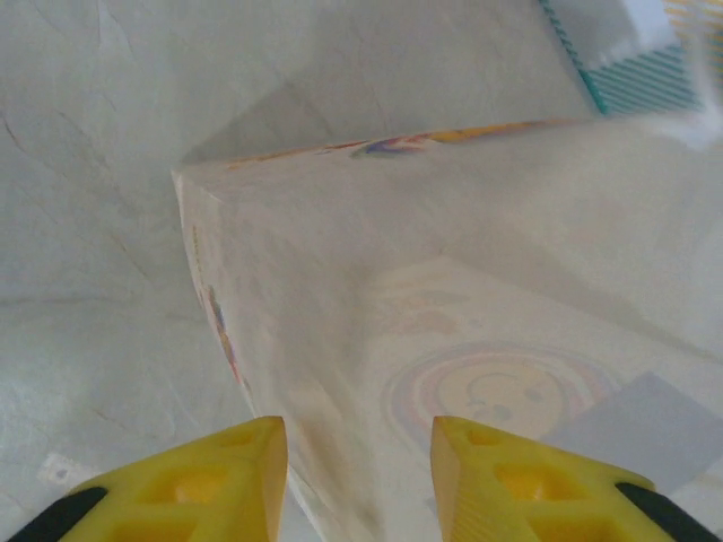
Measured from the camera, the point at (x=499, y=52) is 40.2 centimeters away.
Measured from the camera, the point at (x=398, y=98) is 36.4 centimeters away.
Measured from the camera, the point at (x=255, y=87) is 31.4 centimeters away.
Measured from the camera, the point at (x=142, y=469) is 6.8 centimeters away.
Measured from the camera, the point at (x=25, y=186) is 26.6 centimeters away.
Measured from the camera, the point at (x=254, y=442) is 7.7 centimeters away.
